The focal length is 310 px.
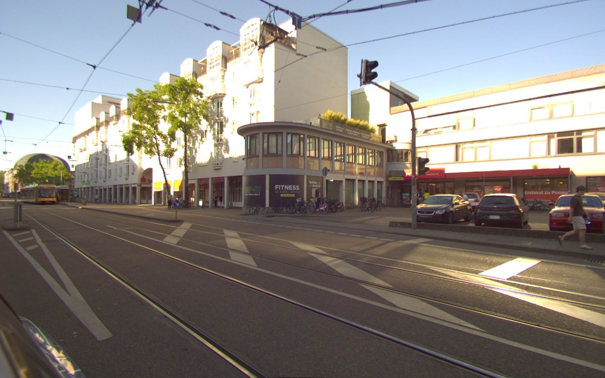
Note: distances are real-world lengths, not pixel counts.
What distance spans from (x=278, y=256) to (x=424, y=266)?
5.19m

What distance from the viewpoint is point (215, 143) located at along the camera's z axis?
36.6 meters

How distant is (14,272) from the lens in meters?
8.63

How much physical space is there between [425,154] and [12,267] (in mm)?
32352

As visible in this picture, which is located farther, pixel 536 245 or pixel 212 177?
pixel 212 177

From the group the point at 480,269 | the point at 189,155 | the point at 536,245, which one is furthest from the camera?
the point at 189,155

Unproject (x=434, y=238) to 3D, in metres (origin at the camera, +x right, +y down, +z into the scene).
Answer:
(6.20, 2.24, 14.22)

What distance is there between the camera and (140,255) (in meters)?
11.6

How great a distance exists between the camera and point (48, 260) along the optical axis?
10646mm

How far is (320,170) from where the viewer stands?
2531cm

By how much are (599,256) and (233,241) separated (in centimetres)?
1462

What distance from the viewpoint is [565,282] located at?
26.0 feet

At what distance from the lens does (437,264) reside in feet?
34.0

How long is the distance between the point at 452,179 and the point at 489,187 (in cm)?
422

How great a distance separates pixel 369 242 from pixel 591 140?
69.5 feet

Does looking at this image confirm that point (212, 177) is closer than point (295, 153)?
No

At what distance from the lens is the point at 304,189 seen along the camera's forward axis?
23.8 meters

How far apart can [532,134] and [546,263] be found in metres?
21.5

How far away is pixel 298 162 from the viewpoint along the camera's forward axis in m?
23.8

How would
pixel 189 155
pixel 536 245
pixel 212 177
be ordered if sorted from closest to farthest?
pixel 536 245, pixel 212 177, pixel 189 155

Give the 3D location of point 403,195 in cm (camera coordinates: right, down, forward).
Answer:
(1163, 84, 3444)

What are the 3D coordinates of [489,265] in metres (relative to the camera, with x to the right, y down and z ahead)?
(6.17, 2.41, 10.10)
